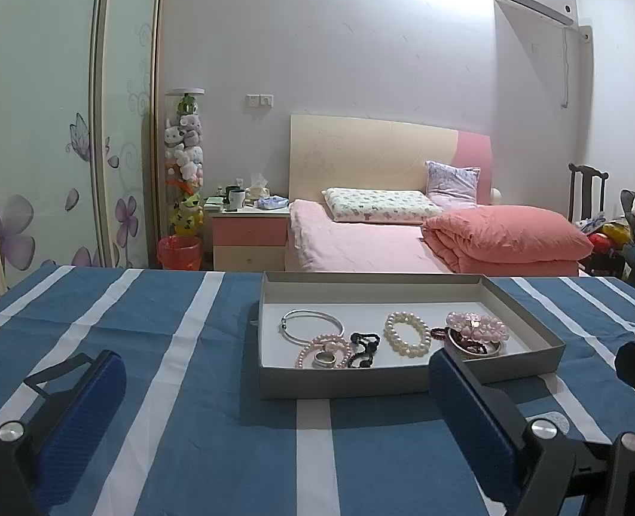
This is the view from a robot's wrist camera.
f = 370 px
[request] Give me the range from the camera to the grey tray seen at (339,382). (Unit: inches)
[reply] Around 11.6in
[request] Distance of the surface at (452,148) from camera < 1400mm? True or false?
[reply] False
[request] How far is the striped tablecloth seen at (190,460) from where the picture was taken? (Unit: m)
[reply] Around 0.222m
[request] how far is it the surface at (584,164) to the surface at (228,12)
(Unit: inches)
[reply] Around 124.0in
